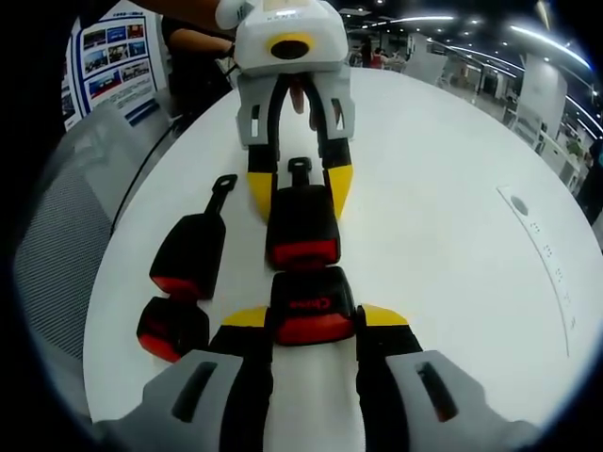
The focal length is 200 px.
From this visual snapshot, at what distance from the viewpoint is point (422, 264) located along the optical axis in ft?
0.462

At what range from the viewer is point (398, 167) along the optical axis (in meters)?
0.230

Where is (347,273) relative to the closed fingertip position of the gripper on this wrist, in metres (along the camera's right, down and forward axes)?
(0.025, -0.024, 0.017)

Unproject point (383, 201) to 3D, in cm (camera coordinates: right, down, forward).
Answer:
(7.7, -2.1, 19.1)

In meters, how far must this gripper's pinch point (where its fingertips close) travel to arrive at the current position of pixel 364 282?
0.042

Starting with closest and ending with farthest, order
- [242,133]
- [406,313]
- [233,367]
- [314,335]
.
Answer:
1. [233,367]
2. [314,335]
3. [406,313]
4. [242,133]

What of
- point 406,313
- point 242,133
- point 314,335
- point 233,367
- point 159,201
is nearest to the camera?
point 233,367

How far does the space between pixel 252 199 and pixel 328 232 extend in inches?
4.18

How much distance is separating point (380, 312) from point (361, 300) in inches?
1.40

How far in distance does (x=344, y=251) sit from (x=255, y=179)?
9.2cm

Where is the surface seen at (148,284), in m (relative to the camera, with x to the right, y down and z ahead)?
(-0.152, 0.060, 0.137)

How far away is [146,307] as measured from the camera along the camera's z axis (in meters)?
0.098

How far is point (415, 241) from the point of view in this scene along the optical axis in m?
0.156

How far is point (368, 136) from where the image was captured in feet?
0.960

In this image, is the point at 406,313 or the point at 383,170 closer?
the point at 406,313

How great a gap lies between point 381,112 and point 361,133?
0.151 meters

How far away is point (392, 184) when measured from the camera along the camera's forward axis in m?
0.208

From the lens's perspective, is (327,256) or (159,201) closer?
(327,256)

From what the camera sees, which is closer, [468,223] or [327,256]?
[327,256]

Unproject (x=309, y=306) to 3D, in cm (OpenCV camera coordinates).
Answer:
(0.1, 4.6, 10.2)

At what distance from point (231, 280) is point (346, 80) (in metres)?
0.184

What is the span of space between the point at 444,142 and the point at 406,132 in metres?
0.079

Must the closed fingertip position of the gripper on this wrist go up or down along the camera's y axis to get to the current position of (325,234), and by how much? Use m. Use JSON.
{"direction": "up", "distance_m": 0.053}

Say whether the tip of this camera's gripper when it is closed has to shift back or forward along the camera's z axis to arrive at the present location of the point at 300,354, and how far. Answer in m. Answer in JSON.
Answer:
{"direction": "back", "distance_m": 0.020}

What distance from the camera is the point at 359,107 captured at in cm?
40.3

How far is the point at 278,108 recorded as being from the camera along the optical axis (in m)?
0.145

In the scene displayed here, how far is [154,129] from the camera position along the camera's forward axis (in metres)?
1.290
